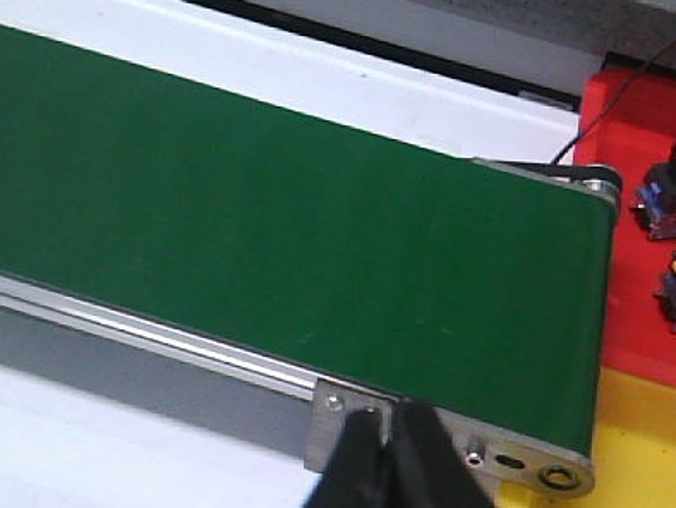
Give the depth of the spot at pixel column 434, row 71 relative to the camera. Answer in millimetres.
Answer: 598 mm.
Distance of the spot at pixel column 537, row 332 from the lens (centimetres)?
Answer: 35.9 cm.
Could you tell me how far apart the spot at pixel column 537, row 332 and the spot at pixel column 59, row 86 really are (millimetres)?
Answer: 263 mm.
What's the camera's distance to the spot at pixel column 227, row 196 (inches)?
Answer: 15.4 in.
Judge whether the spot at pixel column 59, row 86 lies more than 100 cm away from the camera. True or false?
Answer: False.
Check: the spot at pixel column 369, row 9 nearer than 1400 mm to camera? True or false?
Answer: True.
